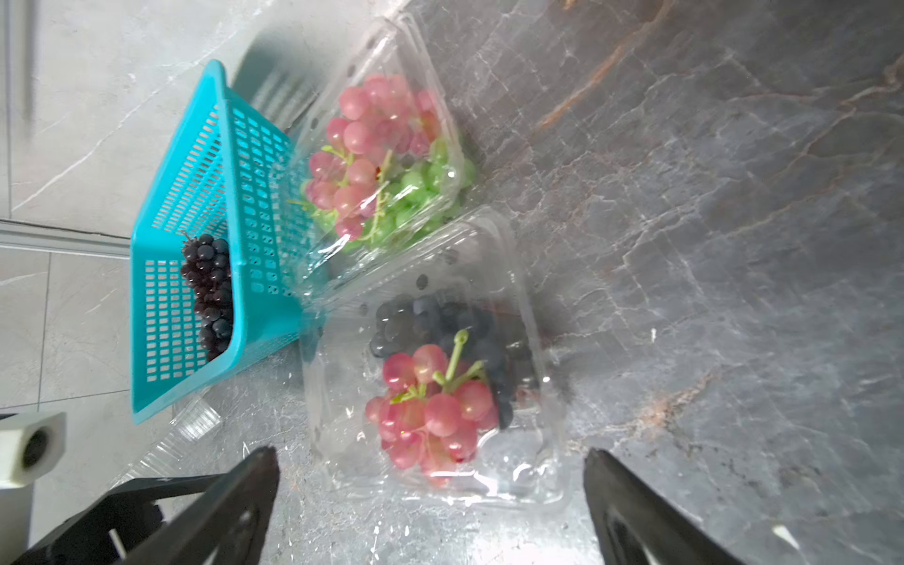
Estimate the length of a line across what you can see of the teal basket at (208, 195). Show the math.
Physical size ≈ 25.1 cm
Opposite edges: (221, 64), (221, 379)
Size in the image = 379 − 64 = 315 px
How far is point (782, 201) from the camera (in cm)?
13.9
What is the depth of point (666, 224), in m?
0.163
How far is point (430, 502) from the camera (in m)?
0.243
